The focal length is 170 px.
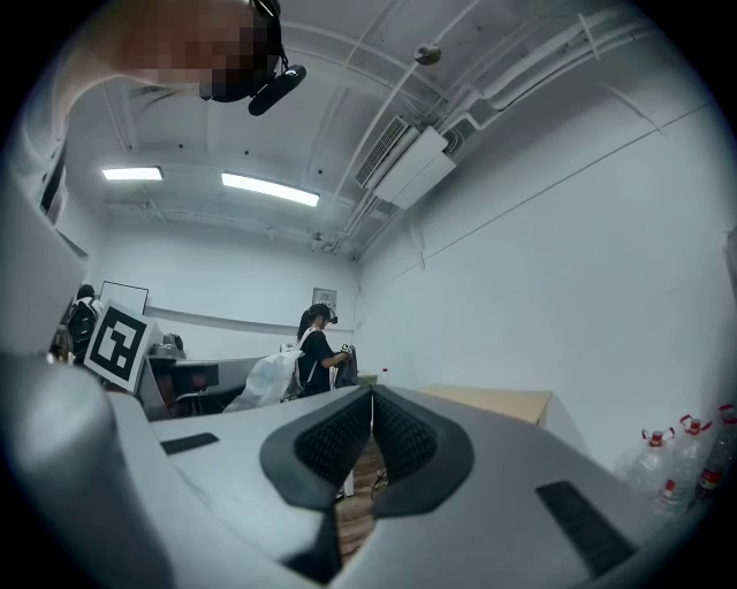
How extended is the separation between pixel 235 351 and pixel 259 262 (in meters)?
1.600

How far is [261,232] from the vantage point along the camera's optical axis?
2.891 meters

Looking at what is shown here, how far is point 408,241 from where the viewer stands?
239.9cm

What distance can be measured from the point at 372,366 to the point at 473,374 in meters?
1.741

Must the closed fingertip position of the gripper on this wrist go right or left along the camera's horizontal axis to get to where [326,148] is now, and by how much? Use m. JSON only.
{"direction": "left", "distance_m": 0.574}

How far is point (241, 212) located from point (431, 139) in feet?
10.004

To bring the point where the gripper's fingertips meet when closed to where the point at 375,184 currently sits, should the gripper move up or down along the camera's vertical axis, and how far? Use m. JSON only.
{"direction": "up", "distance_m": 1.420}

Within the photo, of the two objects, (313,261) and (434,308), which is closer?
(434,308)

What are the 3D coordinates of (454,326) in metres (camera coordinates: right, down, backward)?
(0.805, 0.276, -1.573)

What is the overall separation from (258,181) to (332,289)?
7.286 feet

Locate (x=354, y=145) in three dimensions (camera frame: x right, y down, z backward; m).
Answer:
(-0.215, -1.958, -1.809)

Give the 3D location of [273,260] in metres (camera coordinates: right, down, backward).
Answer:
(-1.803, -0.688, -2.942)

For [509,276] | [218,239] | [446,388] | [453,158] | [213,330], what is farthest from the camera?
[218,239]

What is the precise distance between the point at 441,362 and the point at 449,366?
0.332 feet

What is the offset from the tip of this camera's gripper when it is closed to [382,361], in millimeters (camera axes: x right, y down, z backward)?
(188, 913, -2411)

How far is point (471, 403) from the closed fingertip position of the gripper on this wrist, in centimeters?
115.6

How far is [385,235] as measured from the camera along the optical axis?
2.973 metres

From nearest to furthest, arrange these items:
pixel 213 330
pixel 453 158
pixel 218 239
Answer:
pixel 453 158
pixel 213 330
pixel 218 239

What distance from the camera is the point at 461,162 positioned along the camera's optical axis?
5.407ft

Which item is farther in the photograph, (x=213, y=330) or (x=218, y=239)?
(x=218, y=239)

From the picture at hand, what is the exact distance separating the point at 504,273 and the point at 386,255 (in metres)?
1.921

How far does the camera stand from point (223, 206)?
227.8 cm

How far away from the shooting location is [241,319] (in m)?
2.506

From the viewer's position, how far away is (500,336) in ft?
3.838

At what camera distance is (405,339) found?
2.159 metres

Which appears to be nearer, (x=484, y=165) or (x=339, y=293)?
(x=484, y=165)

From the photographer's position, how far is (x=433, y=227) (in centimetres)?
199.6
